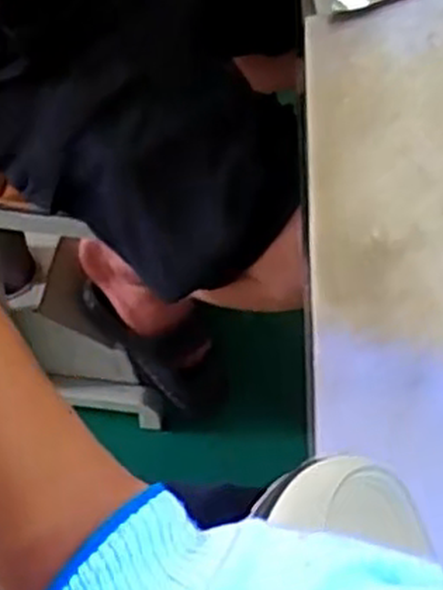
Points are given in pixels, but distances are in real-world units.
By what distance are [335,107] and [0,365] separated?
338 millimetres

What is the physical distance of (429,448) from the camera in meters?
0.435

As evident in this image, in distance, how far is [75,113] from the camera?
745 mm

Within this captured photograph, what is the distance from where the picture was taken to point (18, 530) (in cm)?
29.8

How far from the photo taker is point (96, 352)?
1.153m

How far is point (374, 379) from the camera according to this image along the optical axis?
1.489 ft

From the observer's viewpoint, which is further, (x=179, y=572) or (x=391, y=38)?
(x=391, y=38)

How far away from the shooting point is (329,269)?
488 mm

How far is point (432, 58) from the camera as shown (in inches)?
23.92

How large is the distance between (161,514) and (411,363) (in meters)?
0.201

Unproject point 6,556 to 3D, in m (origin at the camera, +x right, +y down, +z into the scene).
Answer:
(-0.078, 0.095, 0.301)

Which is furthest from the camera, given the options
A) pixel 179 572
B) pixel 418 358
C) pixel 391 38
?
pixel 391 38

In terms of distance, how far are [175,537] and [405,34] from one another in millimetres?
450

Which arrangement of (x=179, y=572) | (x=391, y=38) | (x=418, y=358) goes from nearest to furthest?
(x=179, y=572) < (x=418, y=358) < (x=391, y=38)

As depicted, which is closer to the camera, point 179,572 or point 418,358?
point 179,572

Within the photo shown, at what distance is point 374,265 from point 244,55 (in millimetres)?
605

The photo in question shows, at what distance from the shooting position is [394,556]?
0.284 metres

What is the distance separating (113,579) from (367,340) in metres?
0.225

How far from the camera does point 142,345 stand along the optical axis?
115.3cm

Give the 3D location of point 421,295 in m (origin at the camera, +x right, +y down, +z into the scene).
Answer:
(0.118, 0.000, 0.488)

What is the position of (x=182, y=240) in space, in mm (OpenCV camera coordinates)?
(-34, -48, 748)

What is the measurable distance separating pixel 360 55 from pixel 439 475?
1.055 feet
